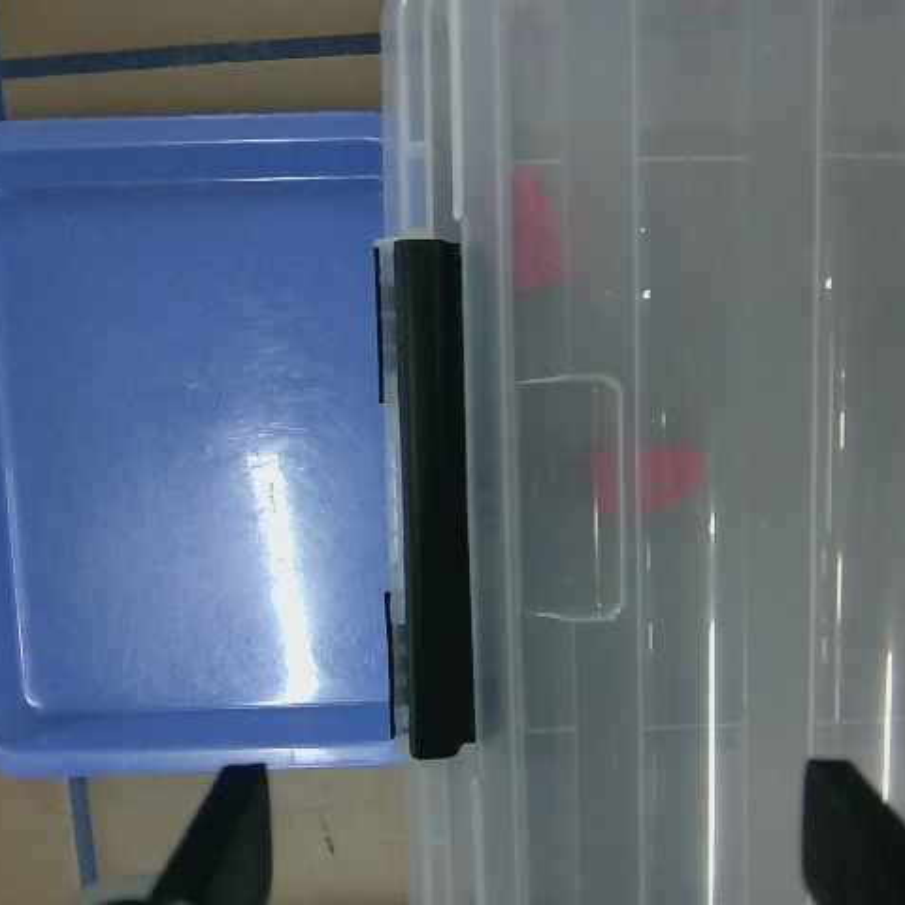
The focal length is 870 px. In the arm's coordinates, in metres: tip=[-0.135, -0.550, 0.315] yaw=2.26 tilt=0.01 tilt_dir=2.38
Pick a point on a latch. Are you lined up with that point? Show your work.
Latch: at (427, 493)
Where the gripper would land: (491, 503)
Gap right in the picture ≈ -0.026 m
Gap up in the picture ≈ 0.031 m
Picture right, in the arm's axes = (cos(yaw), sin(yaw)) = (cos(2.26), sin(2.26)) = (-0.636, 0.772)
Picture up, in the arm's axes = (-sin(yaw), cos(yaw)) = (-0.772, -0.636)
Move = gap right × picture right + gap up × picture up = -0.026 × (-0.636, 0.772) + 0.031 × (-0.772, -0.636) = (-0.007, -0.040) m
New position = tip + move = (-0.135, -0.550) + (-0.007, -0.040) = (-0.142, -0.590) m
Distance to move = √((-0.007)² + (-0.040)²) = 0.041 m
Lined up (within 0.02 m)? 0.041 ≥ 0.02, so no
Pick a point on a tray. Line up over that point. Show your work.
Tray: at (170, 455)
Where the gripper would land: (491, 503)
Gap right in the picture ≈ -0.170 m
Gap up in the picture ≈ 0.028 m
Picture right, in the arm's axes = (cos(yaw), sin(yaw)) = (cos(2.26), sin(2.26)) = (-0.636, 0.772)
Picture up, in the arm's axes = (-sin(yaw), cos(yaw)) = (-0.772, -0.636)
Move = gap right × picture right + gap up × picture up = -0.170 × (-0.636, 0.772) + 0.028 × (-0.772, -0.636) = (0.087, -0.149) m
New position = tip + move = (-0.135, -0.550) + (0.087, -0.149) = (-0.048, -0.699) m
Distance to move = √(0.087² + (-0.149)²) = 0.173 m
Lined up before the move (within 0.02 m)? 0.173 ≥ 0.02, so no
